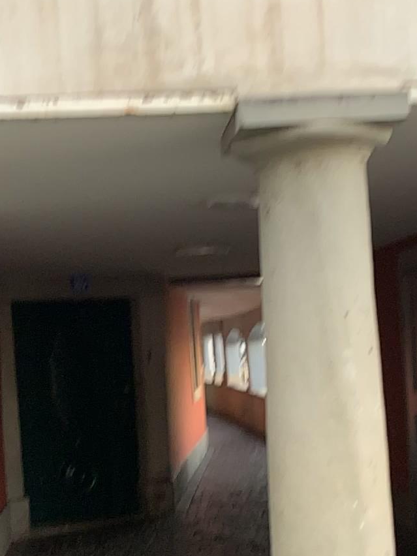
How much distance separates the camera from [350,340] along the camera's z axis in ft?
10.4

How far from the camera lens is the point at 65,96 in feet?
10.2

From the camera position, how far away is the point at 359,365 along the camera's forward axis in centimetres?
319

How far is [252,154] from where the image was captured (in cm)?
331

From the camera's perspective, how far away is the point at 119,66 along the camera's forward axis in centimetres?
312

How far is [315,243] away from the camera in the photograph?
316cm

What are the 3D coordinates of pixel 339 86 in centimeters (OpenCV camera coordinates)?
(38, -55, 314)

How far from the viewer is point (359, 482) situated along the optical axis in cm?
313

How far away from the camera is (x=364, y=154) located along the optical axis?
3308 mm

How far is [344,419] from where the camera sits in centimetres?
314
